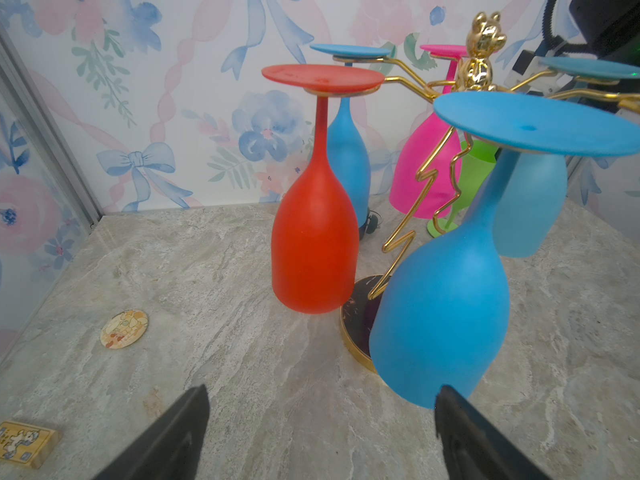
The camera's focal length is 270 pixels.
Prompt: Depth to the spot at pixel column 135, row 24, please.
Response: 44.3 centimeters

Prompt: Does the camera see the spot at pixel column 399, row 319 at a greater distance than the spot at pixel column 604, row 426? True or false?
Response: false

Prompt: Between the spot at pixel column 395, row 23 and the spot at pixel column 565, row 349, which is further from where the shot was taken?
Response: the spot at pixel column 395, row 23

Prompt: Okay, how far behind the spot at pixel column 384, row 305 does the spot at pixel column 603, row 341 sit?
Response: 19.9 centimeters

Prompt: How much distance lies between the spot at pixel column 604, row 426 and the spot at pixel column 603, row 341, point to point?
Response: 13.2 centimeters

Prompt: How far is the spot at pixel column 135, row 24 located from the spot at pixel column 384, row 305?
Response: 56.3 centimeters

